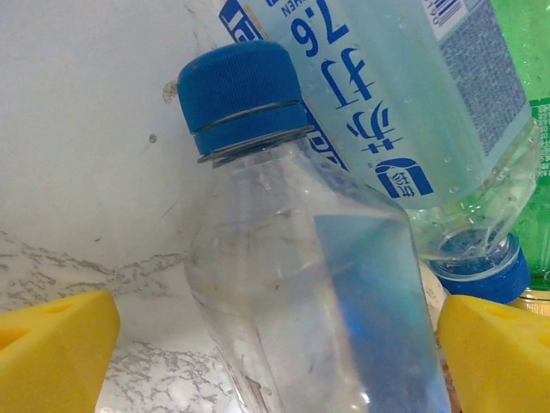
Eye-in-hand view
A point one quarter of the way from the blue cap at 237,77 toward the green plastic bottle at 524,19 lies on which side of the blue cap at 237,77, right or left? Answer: right
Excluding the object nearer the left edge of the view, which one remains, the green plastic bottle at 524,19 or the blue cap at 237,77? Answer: the green plastic bottle
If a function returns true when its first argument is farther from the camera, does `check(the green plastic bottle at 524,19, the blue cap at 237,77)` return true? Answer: yes
